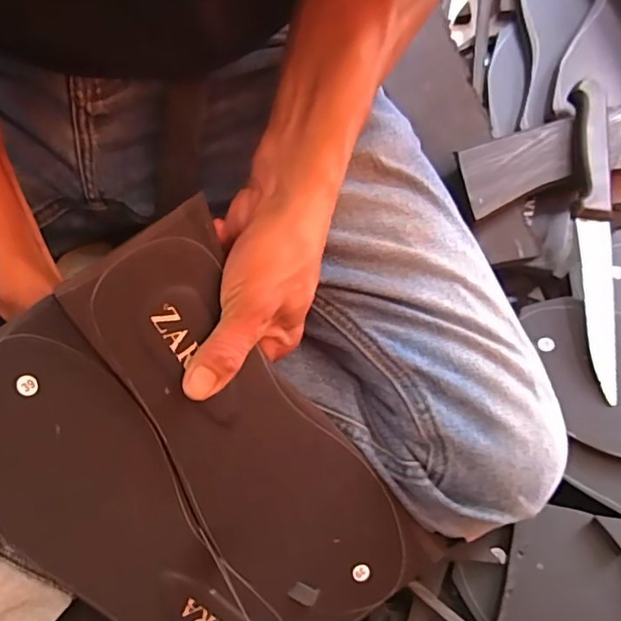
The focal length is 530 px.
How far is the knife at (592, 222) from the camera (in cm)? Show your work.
Edge pixels: (590, 79), (602, 395)
Actual size parallel to the image plane: about 23.7 cm
Size in pixels = sqrt((602 - 590)^2 + (395 - 79)^2) = 316 px
Depth = focal length * actual size / size in pixels = 530 * 23.7 / 316 = 39.8 cm
